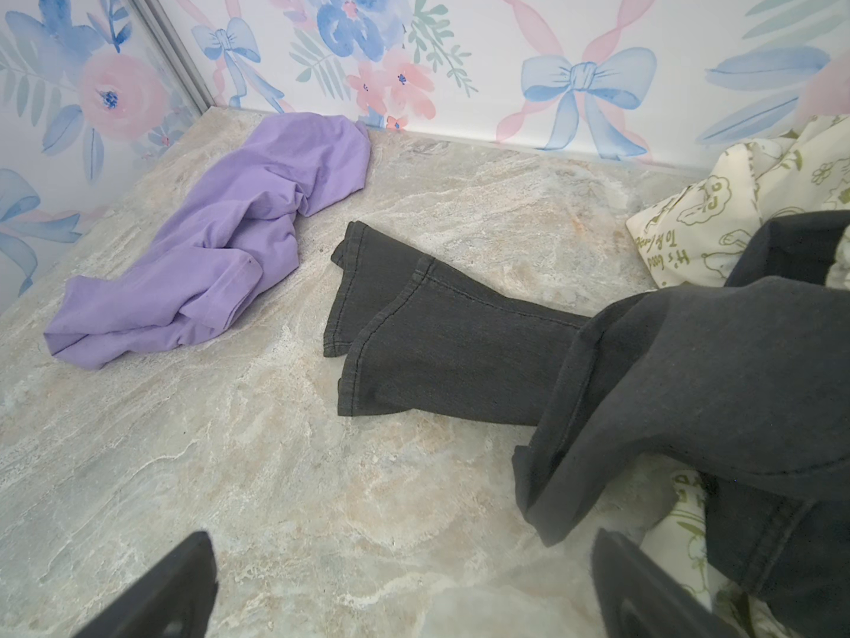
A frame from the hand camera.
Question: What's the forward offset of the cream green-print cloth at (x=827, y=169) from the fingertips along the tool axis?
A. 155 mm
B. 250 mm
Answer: B

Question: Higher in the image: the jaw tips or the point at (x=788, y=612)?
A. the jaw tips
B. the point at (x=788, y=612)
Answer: A

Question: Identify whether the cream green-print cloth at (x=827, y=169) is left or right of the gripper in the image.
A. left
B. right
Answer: B

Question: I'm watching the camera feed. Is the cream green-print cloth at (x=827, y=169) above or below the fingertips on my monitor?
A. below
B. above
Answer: B

